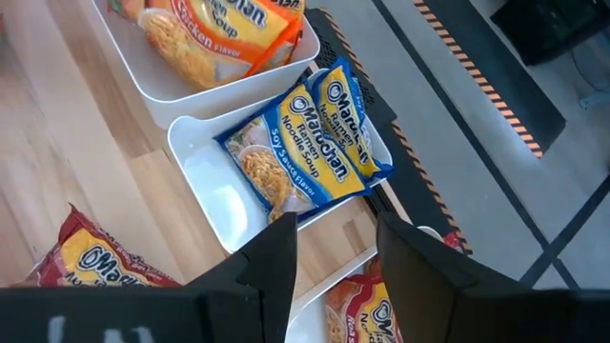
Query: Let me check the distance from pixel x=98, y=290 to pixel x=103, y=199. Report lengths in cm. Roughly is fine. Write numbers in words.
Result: Thirty-two centimetres.
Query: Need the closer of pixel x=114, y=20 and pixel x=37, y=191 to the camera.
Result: Pixel x=37, y=191.
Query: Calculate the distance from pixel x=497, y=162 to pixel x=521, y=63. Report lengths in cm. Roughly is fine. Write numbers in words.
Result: Ninety centimetres.
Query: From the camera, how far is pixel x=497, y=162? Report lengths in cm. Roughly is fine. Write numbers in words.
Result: One hundred sixty-nine centimetres.
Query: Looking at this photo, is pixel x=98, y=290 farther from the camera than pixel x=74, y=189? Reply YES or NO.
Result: NO.
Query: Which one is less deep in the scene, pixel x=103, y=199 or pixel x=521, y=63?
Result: Pixel x=103, y=199.
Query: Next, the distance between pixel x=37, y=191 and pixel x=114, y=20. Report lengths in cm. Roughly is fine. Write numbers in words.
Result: Twenty-one centimetres.
